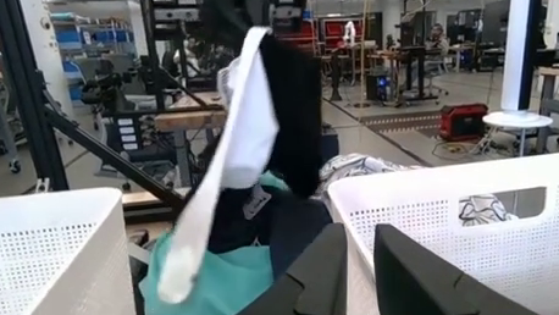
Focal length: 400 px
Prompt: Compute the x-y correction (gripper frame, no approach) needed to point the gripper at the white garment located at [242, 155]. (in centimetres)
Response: It's 8.9 cm to the left and 6.2 cm down.

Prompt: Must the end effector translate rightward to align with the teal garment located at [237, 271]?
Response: No

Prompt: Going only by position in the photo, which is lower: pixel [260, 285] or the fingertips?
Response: In the photo, pixel [260, 285] appears lower than the fingertips.

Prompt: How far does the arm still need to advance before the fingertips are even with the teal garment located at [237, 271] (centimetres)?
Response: Approximately 27.6 cm.

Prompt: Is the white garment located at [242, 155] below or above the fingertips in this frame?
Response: The white garment located at [242, 155] appears above the fingertips in the frame.

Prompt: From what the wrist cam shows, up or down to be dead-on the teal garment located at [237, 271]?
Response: Camera frame says down.

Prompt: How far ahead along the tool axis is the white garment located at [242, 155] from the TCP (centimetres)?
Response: Roughly 28.2 cm ahead of the tips.

